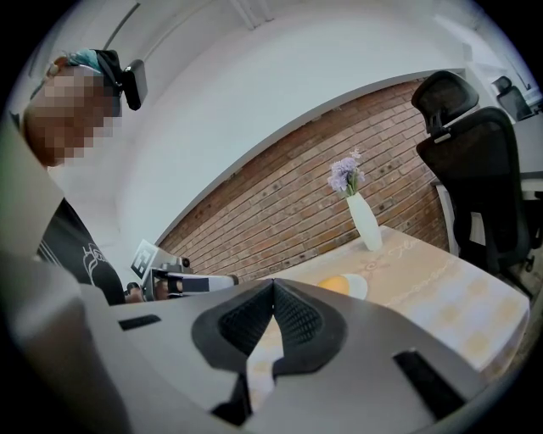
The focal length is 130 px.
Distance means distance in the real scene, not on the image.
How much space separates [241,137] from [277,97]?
321 millimetres

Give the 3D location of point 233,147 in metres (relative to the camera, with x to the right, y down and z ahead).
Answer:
(-0.238, -0.418, 0.706)

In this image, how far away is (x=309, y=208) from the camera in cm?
74.8

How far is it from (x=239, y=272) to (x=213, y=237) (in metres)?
0.36

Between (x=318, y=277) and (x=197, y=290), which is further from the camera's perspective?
(x=318, y=277)

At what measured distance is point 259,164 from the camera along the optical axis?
814mm

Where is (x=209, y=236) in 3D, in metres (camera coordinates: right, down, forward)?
(-0.534, 0.172, 1.016)

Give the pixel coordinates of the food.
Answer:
(334, 285)

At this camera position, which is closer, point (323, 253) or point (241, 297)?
point (241, 297)

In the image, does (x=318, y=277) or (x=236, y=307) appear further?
(x=318, y=277)

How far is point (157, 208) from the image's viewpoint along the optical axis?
1.04m

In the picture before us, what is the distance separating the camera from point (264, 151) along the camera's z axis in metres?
0.79

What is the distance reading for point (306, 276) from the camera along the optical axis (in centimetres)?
49.2

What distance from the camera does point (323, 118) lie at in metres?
0.66

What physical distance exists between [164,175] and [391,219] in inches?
70.42

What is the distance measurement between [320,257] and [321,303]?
0.60m

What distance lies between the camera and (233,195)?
89.9cm

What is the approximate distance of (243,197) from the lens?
878mm
